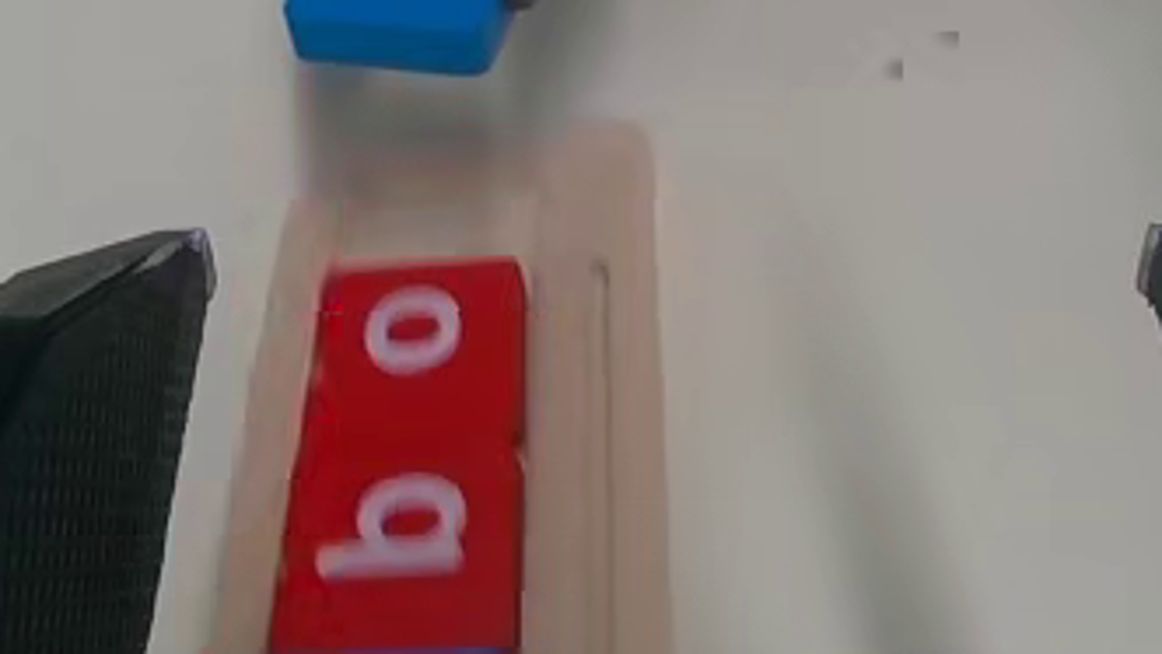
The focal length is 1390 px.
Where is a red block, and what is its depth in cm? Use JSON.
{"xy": [400, 561], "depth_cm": 17.7}
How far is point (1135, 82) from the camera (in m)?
0.237
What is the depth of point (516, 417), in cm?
19.2
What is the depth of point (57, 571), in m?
0.074
